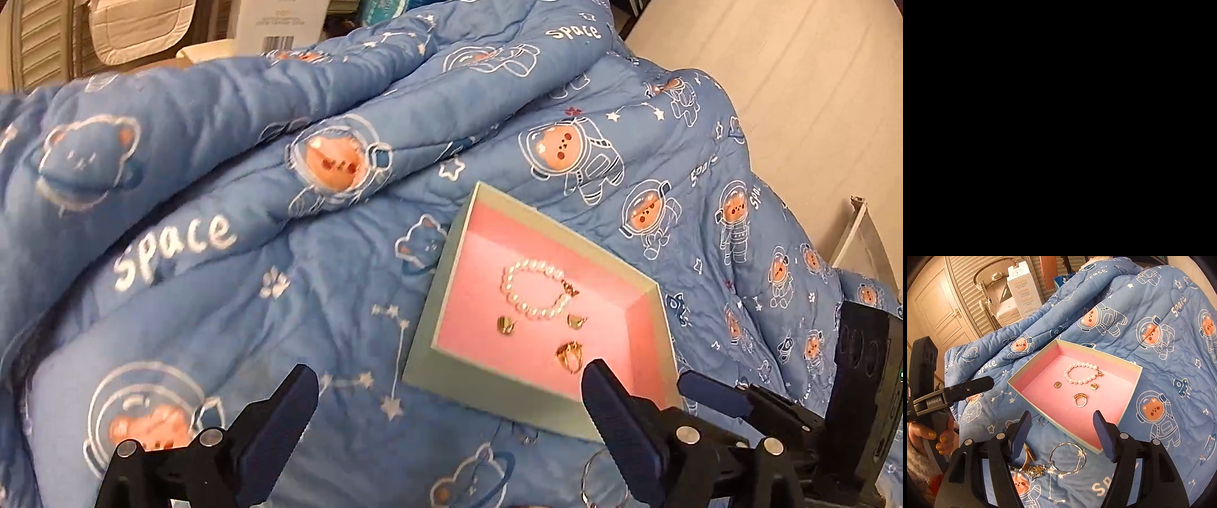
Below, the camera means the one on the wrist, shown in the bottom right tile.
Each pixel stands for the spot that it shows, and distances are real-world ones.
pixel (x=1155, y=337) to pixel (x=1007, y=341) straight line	382mm
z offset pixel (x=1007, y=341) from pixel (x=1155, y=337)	121mm
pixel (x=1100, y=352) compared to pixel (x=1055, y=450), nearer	pixel (x=1055, y=450)
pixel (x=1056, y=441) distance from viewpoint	172mm
